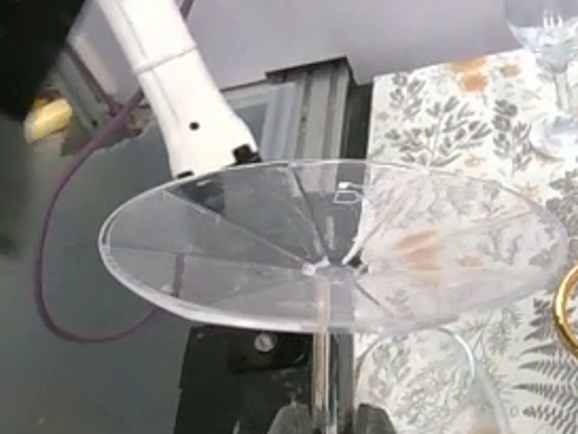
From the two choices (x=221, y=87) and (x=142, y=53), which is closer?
(x=142, y=53)

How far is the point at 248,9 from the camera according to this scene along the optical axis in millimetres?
919

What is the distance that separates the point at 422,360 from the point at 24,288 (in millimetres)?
437

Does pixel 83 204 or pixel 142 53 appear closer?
pixel 142 53

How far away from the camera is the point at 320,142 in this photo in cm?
87.0

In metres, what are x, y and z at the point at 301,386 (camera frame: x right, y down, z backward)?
(0.010, 0.135, -0.652)

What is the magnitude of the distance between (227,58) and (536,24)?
401mm

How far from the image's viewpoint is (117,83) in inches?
38.91

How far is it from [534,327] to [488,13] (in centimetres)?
39.9

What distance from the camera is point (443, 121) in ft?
2.702

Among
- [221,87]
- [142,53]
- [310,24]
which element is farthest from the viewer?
[221,87]

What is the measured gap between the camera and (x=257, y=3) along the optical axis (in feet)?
2.990

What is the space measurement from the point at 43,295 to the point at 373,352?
36.4 centimetres

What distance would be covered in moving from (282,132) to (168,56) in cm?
30.8

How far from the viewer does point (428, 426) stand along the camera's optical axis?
0.588m

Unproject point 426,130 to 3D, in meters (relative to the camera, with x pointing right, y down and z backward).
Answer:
(0.135, -0.084, -0.821)

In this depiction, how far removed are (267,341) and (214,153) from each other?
0.573 feet

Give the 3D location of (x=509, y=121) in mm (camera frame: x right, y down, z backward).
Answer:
(209, -89, -791)

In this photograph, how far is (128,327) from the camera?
76.7 cm

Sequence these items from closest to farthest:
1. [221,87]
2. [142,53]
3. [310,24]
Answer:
[142,53] → [310,24] → [221,87]

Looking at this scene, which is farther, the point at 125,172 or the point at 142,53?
the point at 125,172

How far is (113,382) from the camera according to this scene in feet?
2.383

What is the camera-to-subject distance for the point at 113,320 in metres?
0.780
